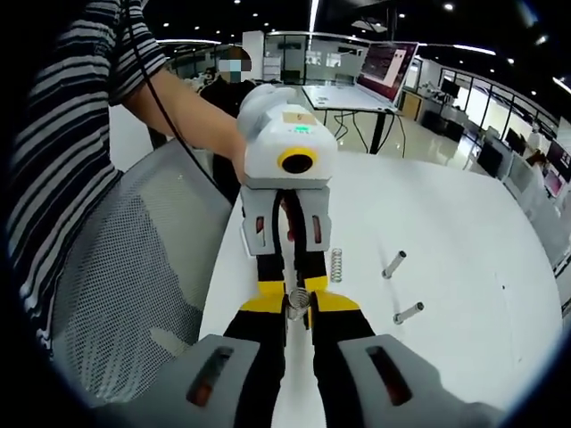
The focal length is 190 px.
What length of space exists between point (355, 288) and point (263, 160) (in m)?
0.212

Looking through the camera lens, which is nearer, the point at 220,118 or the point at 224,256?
the point at 220,118

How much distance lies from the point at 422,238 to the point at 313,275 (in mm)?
275

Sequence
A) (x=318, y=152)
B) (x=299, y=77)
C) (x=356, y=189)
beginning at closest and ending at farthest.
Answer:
1. (x=318, y=152)
2. (x=356, y=189)
3. (x=299, y=77)

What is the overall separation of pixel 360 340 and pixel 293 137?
116mm

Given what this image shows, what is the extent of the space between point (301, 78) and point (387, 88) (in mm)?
5063

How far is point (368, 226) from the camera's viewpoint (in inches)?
12.72

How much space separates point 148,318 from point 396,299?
335 mm

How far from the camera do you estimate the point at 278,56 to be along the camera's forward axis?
13.149 feet

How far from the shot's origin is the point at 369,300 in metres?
0.224

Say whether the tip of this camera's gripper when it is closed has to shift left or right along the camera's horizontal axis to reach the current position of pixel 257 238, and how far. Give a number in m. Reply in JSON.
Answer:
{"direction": "left", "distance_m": 0.033}

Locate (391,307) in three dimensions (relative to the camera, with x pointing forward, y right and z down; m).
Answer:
(0.213, 0.138, 0.135)

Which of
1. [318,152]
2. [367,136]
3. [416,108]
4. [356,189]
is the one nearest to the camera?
[318,152]

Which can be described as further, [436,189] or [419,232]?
[436,189]

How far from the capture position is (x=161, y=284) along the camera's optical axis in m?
0.190

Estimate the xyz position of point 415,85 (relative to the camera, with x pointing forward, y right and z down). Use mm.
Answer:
(3614, 3483, -3573)

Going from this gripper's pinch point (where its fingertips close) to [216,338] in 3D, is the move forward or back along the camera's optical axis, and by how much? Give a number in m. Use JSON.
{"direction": "back", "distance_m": 0.071}

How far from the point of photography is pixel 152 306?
0.543 ft

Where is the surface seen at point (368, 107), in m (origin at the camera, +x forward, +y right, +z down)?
(0.455, 0.220, -0.298)

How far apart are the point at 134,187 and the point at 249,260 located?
0.200 metres

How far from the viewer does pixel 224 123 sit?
0.677 feet

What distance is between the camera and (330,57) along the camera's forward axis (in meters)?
3.780

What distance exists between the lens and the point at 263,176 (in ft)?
0.473

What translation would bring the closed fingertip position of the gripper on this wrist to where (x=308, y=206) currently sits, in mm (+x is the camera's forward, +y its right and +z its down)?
(45, 10, -66)

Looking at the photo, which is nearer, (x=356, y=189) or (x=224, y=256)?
(x=224, y=256)

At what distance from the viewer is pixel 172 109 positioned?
197mm

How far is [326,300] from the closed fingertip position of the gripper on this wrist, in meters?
0.039
